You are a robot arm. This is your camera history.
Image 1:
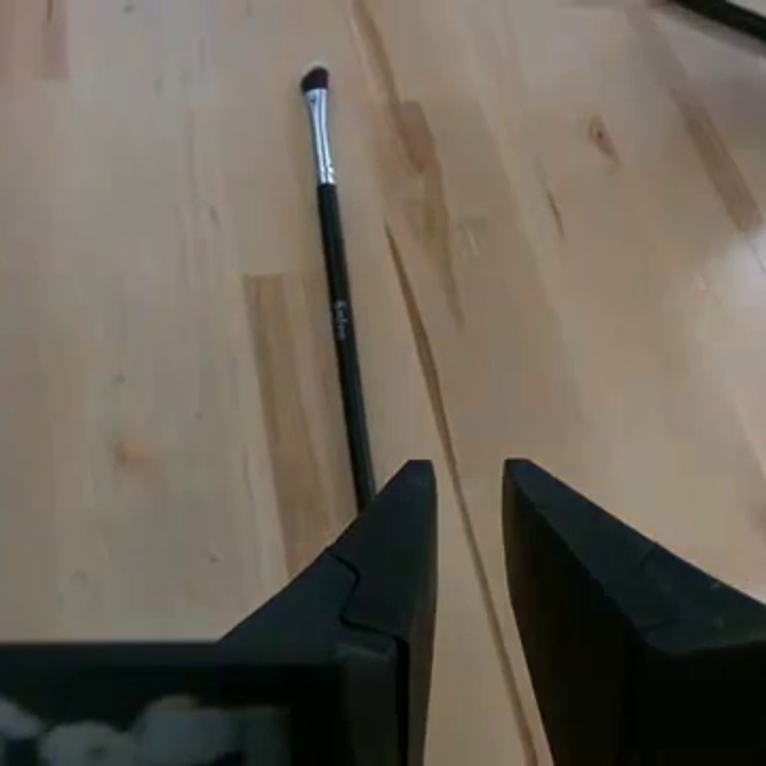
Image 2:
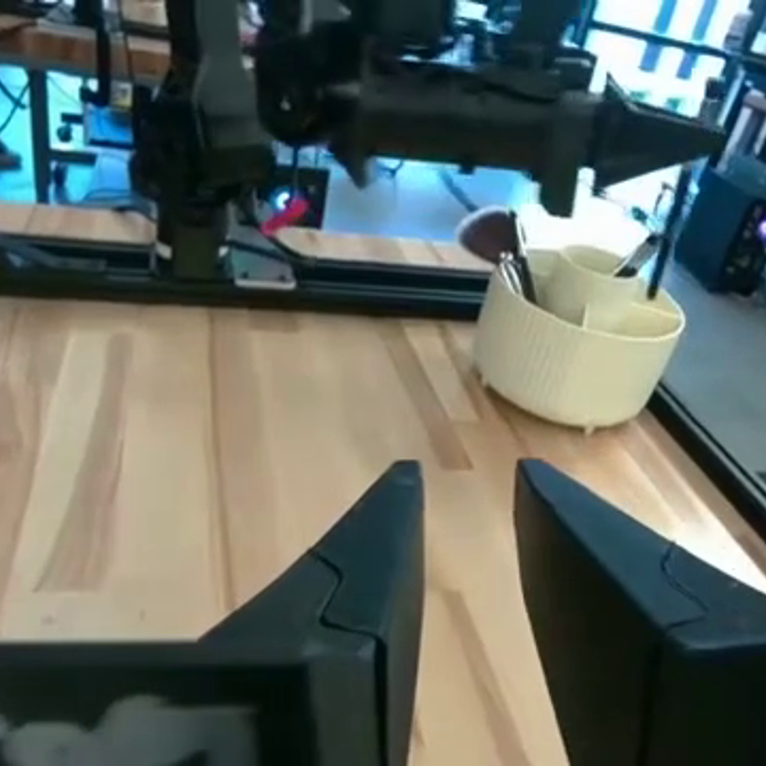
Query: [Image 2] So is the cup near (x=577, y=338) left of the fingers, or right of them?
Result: right
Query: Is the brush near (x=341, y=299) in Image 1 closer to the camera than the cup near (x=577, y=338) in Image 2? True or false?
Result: true
